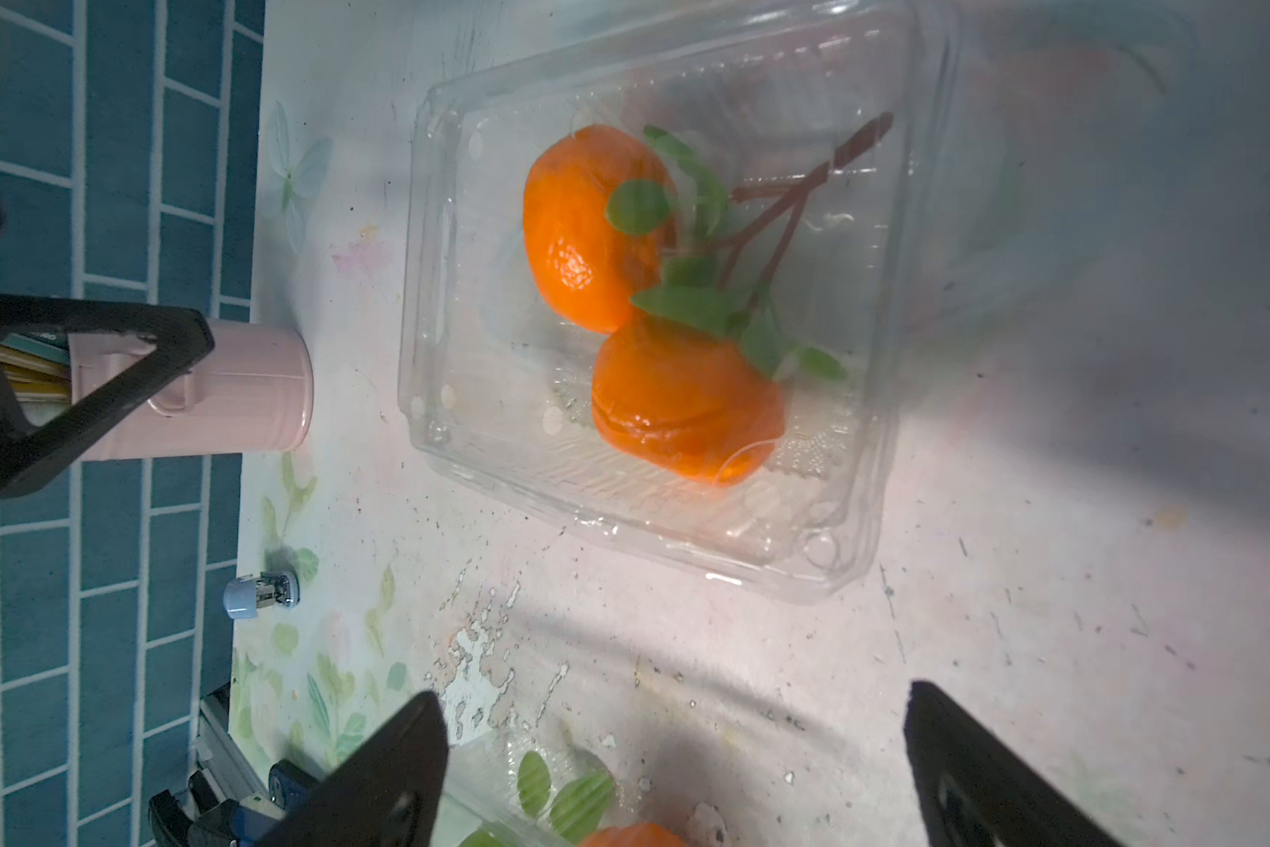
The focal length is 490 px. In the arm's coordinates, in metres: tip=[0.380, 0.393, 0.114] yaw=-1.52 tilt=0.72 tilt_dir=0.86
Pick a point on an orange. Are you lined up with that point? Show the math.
Orange: pixel (591, 263)
Spot straight below the gripper: (808, 580)
Error right in the picture ≈ -0.050 m
Error up in the picture ≈ 0.099 m
Picture right, in the arm's axes = (cos(yaw), sin(yaw)) = (cos(-1.52), sin(-1.52)) = (0.051, -0.999)
Picture up, in the arm's axes = (-sin(yaw), cos(yaw)) = (0.999, 0.051)
Move = error right × picture right + error up × picture up = -0.050 × (0.051, -0.999) + 0.099 × (0.999, 0.051) = (0.096, 0.055) m
Target = tip + move = (0.380, 0.393) + (0.096, 0.055) = (0.476, 0.448) m
Distance to move = √(0.096² + 0.055²) = 0.111 m
Lined up (within 0.02 m)? 0.111 ≥ 0.02, so no
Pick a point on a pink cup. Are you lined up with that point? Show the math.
Pink cup: pixel (239, 405)
Spot straight below the gripper: (808, 580)
Error right in the picture ≈ -0.376 m
Error up in the picture ≈ 0.063 m
Picture right, in the arm's axes = (cos(yaw), sin(yaw)) = (cos(-1.52), sin(-1.52)) = (0.051, -0.999)
Picture up, in the arm's axes = (-sin(yaw), cos(yaw)) = (0.999, 0.051)
Move = error right × picture right + error up × picture up = -0.376 × (0.051, -0.999) + 0.063 × (0.999, 0.051) = (0.044, 0.379) m
Target = tip + move = (0.380, 0.393) + (0.044, 0.379) = (0.424, 0.772) m
Distance to move = √(0.044² + 0.379²) = 0.382 m
Lined up (within 0.02 m)? 0.382 ≥ 0.02, so no
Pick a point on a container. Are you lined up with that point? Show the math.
Container: pixel (764, 74)
Spot straight below the gripper: (808, 580)
Error right in the picture ≈ -0.016 m
Error up in the picture ≈ 0.175 m
Picture right, in the arm's axes = (cos(yaw), sin(yaw)) = (cos(-1.52), sin(-1.52)) = (0.051, -0.999)
Picture up, in the arm's axes = (-sin(yaw), cos(yaw)) = (0.999, 0.051)
Move = error right × picture right + error up × picture up = -0.016 × (0.051, -0.999) + 0.175 × (0.999, 0.051) = (0.174, 0.025) m
Target = tip + move = (0.380, 0.393) + (0.174, 0.025) = (0.554, 0.418) m
Distance to move = √(0.174² + 0.025²) = 0.176 m
Lined up (within 0.02 m)? 0.176 ≥ 0.02, so no
